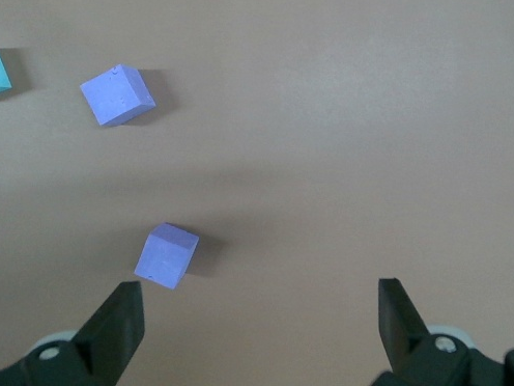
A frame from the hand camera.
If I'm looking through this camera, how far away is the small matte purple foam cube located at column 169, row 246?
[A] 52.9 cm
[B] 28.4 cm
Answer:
[A]
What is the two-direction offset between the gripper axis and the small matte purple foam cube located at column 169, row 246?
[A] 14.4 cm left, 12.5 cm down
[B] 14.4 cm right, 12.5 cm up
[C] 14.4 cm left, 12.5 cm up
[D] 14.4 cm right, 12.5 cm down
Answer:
[A]
